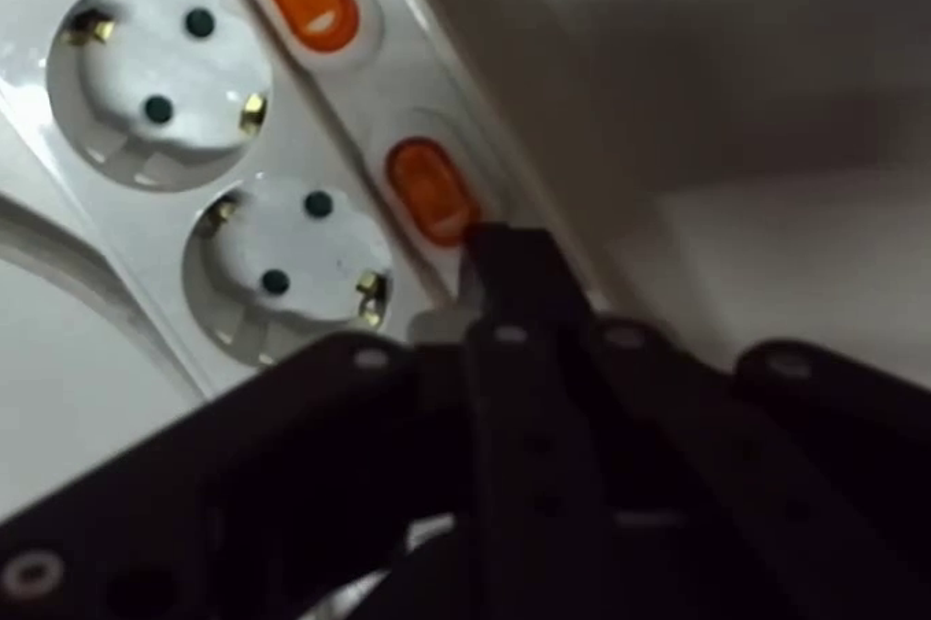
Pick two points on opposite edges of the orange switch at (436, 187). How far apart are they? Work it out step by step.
Real span ≈ 1.2 cm
Edge pixels: (404, 209), (461, 172)
Apparent span = sqrt((461 - 404)^2 + (209 - 172)^2) = 68 px
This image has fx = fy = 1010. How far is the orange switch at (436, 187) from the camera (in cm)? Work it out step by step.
Depth = focal length * real span / apparent span = 1010 * 1.2 / 68 = 17.8 cm
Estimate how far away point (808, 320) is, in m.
0.221
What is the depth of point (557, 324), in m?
0.134
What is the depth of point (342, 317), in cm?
20.2
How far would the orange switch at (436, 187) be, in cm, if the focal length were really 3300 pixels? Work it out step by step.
Depth = focal length * real span / apparent span = 3300 * 1.2 / 68 = 58.2 cm
